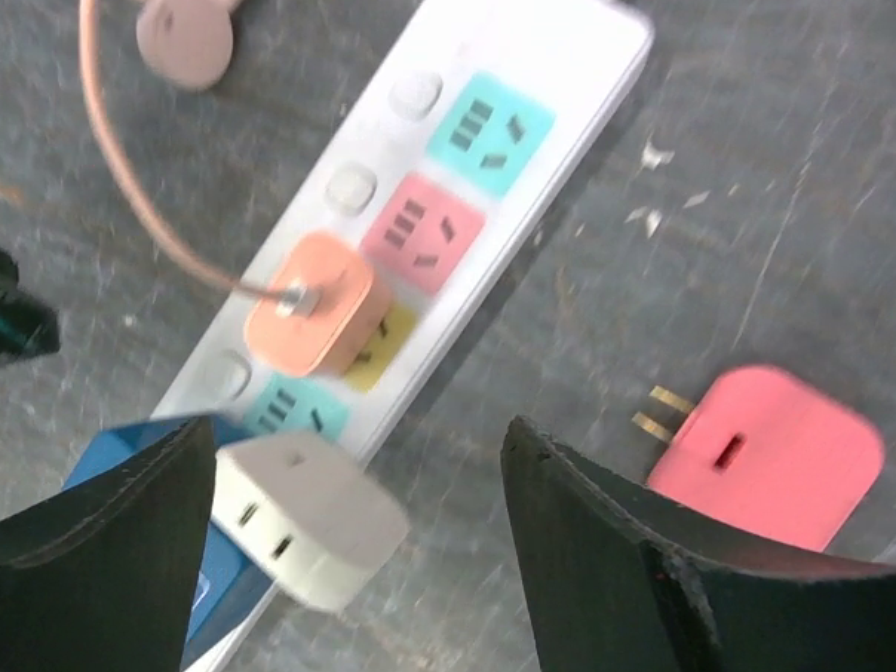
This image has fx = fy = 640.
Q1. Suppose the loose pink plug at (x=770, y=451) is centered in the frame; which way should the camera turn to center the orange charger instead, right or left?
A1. left

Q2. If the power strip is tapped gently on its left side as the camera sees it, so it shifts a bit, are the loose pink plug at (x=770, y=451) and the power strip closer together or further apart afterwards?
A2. closer together

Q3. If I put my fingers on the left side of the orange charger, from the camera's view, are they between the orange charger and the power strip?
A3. no

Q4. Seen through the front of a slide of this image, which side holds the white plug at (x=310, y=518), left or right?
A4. left

